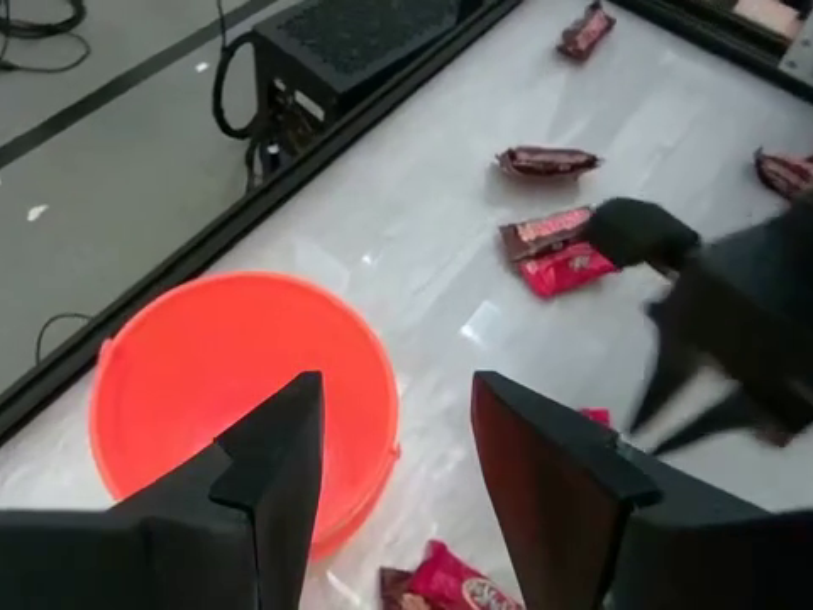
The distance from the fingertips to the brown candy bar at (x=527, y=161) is 43.8 cm.
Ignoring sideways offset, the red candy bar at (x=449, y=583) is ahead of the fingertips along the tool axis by 15.6 cm.
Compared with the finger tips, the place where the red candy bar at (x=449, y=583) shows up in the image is lower.
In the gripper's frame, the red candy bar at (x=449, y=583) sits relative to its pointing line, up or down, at 21.0 cm down.
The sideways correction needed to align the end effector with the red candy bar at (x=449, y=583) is 4.9 cm right.
